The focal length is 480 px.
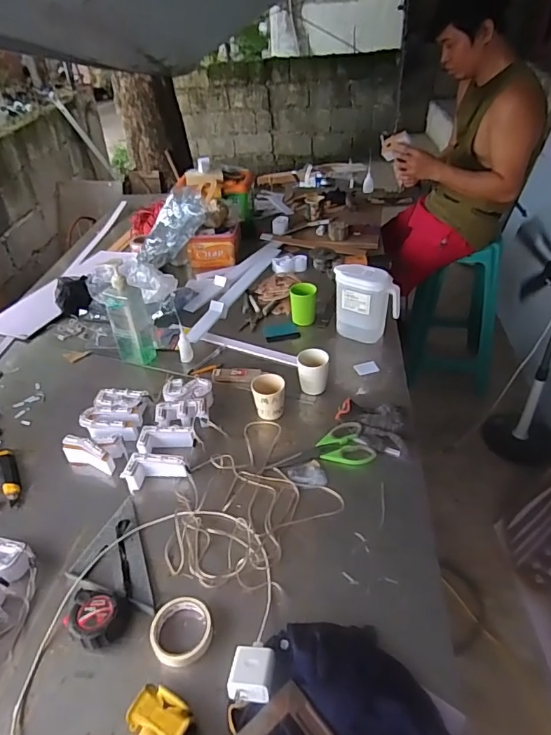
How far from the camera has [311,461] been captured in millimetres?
987

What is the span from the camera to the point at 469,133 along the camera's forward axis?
1.797 metres

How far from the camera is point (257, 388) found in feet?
3.461

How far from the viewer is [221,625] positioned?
2.431 feet

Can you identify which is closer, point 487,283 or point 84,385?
point 84,385

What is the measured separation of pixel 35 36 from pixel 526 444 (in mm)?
2337

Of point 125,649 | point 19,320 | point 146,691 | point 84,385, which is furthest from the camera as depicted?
point 19,320

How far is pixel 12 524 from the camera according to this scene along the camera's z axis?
36.17 inches

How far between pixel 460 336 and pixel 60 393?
1749 millimetres

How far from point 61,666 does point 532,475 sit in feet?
5.959

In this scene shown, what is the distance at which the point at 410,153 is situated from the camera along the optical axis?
5.457ft

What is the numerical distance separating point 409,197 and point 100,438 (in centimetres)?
183.2

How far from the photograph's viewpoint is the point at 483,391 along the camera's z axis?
2013 mm

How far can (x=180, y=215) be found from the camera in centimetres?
157.5

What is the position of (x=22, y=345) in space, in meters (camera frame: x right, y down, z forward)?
(-0.727, -0.063, 1.377)

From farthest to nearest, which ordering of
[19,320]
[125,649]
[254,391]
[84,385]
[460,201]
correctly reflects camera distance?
[460,201], [19,320], [84,385], [254,391], [125,649]

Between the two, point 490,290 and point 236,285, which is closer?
point 236,285

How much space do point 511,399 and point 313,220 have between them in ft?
3.539

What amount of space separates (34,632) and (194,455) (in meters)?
0.397

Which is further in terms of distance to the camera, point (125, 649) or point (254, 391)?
point (254, 391)

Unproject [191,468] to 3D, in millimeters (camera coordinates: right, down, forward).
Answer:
(-171, 205, 978)

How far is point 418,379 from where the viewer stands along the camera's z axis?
2159 mm

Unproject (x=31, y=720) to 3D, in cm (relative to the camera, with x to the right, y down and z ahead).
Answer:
(-33.7, 48.8, 66.4)
